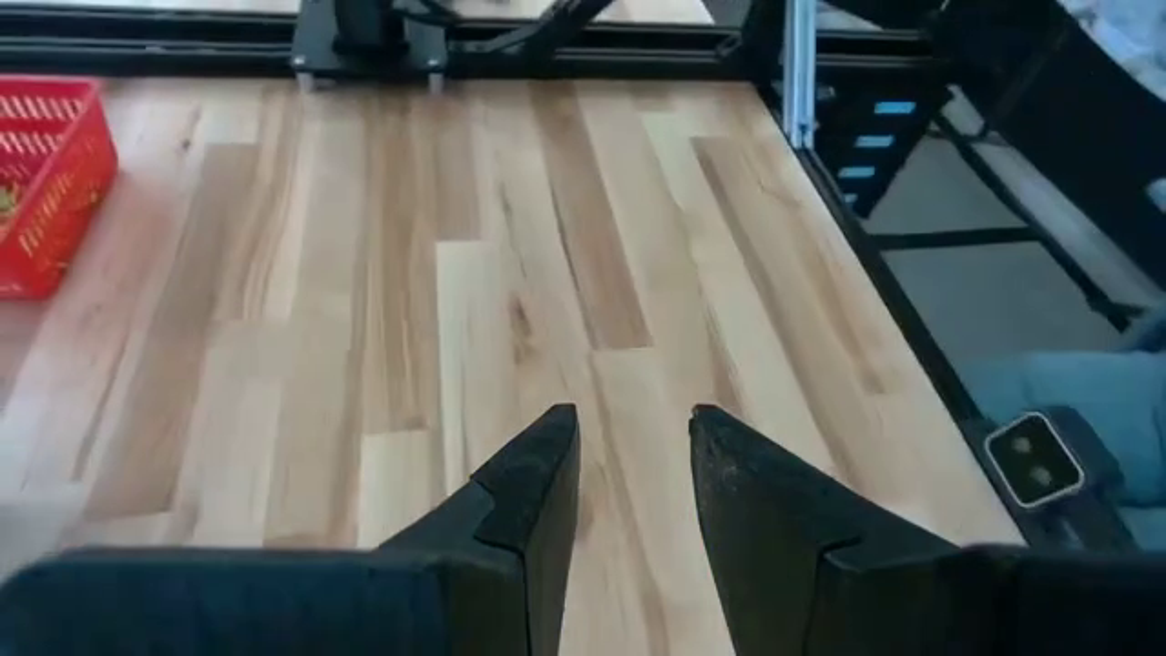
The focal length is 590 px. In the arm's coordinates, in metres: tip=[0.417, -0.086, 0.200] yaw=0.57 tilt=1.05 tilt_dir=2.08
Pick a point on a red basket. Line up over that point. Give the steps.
Red basket: pixel (59, 155)
Where the gripper would land: below the picture
Gap right in the picture ≈ -0.312 m
Gap up in the picture ≈ 0.247 m
Picture right, in the arm's axes = (cos(yaw), sin(yaw)) = (cos(0.57), sin(0.57)) = (0.842, 0.540)
Picture up, in the arm's axes = (-sin(yaw), cos(yaw)) = (-0.540, 0.842)
Move = gap right · picture right + gap up · picture up = -0.312 · (0.842, 0.540) + 0.247 · (-0.540, 0.842) = (-0.396, 0.039) m
New position = tip + move = (0.417, -0.086) + (-0.396, 0.039) = (0.021, -0.047) m
Length of the move = √((-0.396)² + 0.039²) = 0.398 m
Lined up before moving (within 0.02 m)? 0.398 ≥ 0.02, so no
